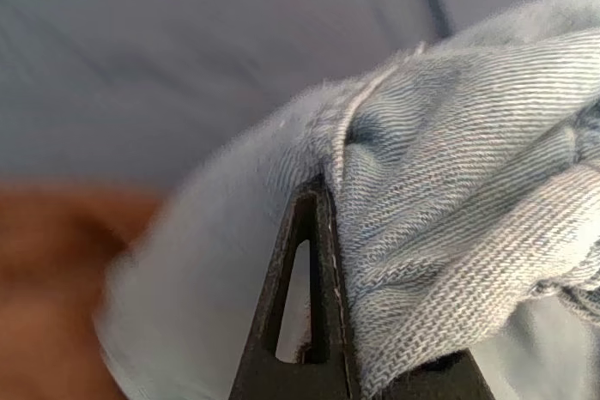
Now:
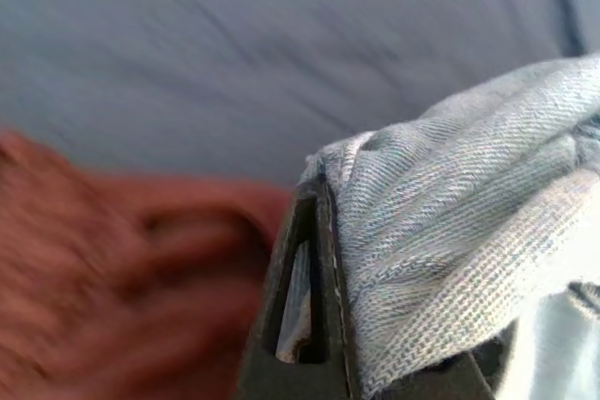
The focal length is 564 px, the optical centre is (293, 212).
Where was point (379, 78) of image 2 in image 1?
[240, 85]
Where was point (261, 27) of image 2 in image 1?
[113, 45]
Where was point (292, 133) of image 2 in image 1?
[150, 139]
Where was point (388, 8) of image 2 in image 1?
[246, 21]
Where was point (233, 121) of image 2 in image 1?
[88, 131]
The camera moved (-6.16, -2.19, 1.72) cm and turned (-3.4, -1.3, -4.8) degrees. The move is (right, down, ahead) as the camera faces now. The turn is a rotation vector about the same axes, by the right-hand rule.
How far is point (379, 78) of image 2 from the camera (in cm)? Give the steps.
In image 1: (240, 85)
Lens distortion: small
With the camera's turn undone = (240, 85) rotated by (3.4, 1.3, 4.8) degrees = (265, 46)
Parallax in x = 265 − 379 = -114 px
Pixels from centre = 265 − 293 = -28 px
Depth = (focal length × move right − pixels from centre × move ahead) ÷ parallax = (564 × (-6.16) − (-28) × 1.72) ÷ (-114) = (-3474.24 − (-48.16)) ÷ (-114) = -3426.08 ÷ (-114) = 30.1 cm
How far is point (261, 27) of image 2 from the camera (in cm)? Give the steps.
In image 1: (113, 45)
Lens distortion: small
With the camera's turn undone = (113, 45) rotated by (3.4, 1.3, 4.8) degrees = (140, -5)
Parallax in x = 140 − 261 = -121 px
Pixels from centre = 140 − 293 = -153 px
Depth = (focal length × move right − pixels from centre × move ahead) ÷ parallax = (564 × (-6.16) − (-153) × 1.72) ÷ (-121) = (-3474.24 − (-263.16)) ÷ (-121) = -3211.08 ÷ (-121) = 26.5 cm
